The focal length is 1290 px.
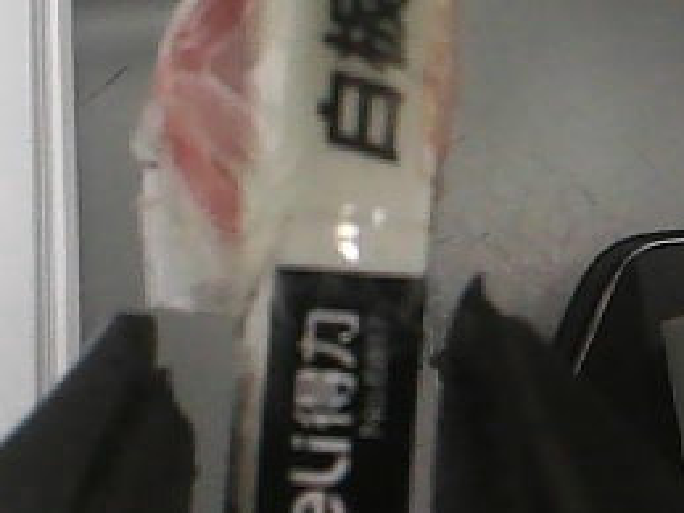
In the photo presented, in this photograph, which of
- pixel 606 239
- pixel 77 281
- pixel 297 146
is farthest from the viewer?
pixel 606 239

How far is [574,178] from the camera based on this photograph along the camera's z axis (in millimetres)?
1152

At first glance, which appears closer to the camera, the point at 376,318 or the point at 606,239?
the point at 376,318

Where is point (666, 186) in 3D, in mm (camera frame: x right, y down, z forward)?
(286, -62, 1146)

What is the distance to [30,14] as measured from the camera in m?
0.44

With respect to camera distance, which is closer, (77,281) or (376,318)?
(376,318)

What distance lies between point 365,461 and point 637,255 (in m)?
0.90

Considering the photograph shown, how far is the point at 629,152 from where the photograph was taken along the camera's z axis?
1157 millimetres

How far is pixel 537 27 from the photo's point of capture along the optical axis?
1.19m

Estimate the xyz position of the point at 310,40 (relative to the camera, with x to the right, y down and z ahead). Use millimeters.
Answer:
(-3, -18, 107)

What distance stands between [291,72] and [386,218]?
15mm

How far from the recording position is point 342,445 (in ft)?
0.36

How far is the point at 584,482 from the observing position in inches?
3.65

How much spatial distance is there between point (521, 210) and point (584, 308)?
0.13 m

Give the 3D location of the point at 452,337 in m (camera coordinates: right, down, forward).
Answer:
(0.010, 0.007, 0.119)

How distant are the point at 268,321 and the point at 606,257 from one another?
98.5 centimetres

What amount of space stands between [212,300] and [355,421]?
0.062ft

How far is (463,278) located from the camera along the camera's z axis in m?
1.13

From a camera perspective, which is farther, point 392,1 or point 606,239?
point 606,239

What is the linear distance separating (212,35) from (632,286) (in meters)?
0.89

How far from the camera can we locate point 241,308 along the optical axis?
113 millimetres

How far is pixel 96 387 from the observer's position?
10.8cm

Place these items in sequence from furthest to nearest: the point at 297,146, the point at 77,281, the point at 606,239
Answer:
the point at 606,239
the point at 77,281
the point at 297,146
